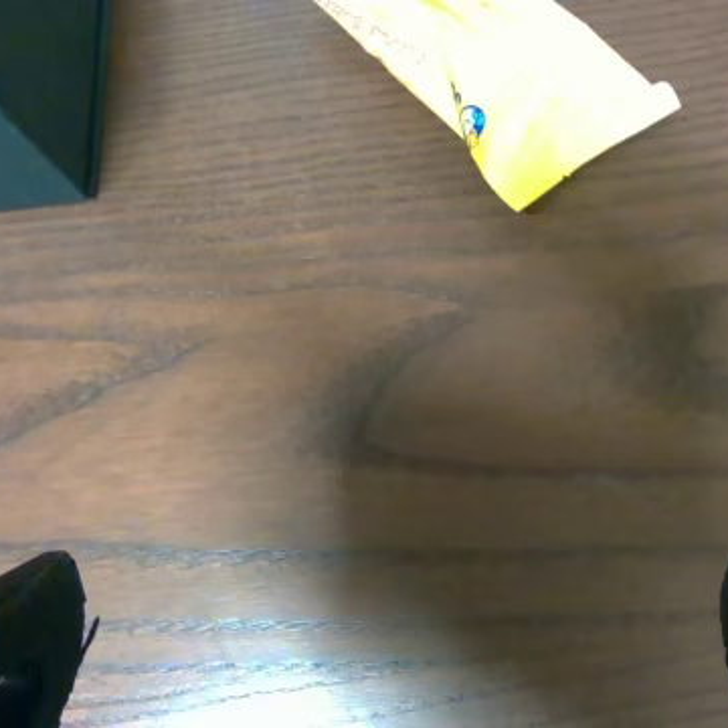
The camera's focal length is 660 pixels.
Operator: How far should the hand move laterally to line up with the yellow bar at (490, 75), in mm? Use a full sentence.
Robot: The arm's lateral step to align the jaws with the yellow bar at (490, 75) is 28 millimetres to the right.
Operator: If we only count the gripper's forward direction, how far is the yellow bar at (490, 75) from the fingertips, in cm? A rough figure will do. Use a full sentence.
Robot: Looking down the gripper's axis, the fingertips are behind the yellow bar at (490, 75) by 14 centimetres.
